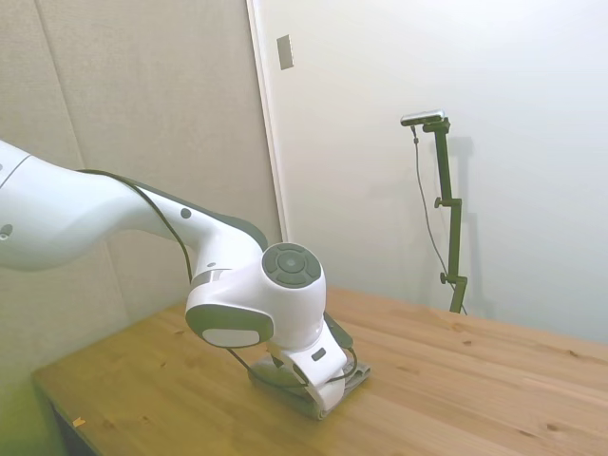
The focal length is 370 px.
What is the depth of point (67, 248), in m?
0.36
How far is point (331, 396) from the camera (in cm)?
52.6
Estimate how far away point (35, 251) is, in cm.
34.5
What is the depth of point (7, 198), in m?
0.33
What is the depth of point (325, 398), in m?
0.52
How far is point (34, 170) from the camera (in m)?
0.35
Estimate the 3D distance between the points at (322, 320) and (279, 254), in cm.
13.2
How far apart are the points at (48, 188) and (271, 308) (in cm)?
25.7
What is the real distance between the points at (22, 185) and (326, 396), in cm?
43.4
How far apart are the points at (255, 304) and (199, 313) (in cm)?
6.6
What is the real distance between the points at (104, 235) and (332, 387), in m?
0.35
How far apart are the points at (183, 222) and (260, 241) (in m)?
0.11
